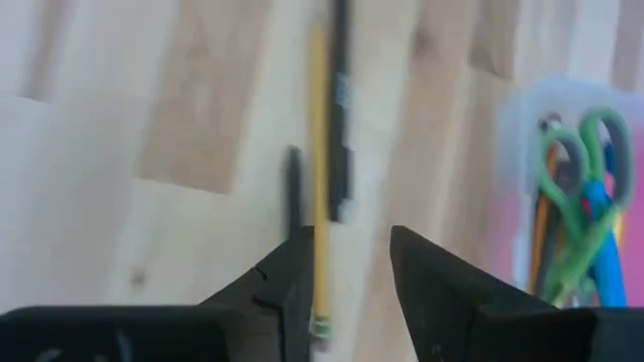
Prompt: wrist camera: gripper needs up or down to point at the black pen at column 341, row 112?
Options: down | up
Response: up

Prompt: Along the gripper's pointing direction, how far is the fingertip plane from the black pen at column 341, row 112?
Options: 0.09 meters | 0.20 meters
Response: 0.09 meters

Prompt: In this picture, the yellow pencil at column 320, row 191 is left of the gripper or right?
Options: right | left
Response: left

Prompt: what sideways move puts the gripper in line with the green-handled scissors at column 579, row 171?
Options: left: 0.16 meters | right: 0.16 meters
Response: right: 0.16 meters

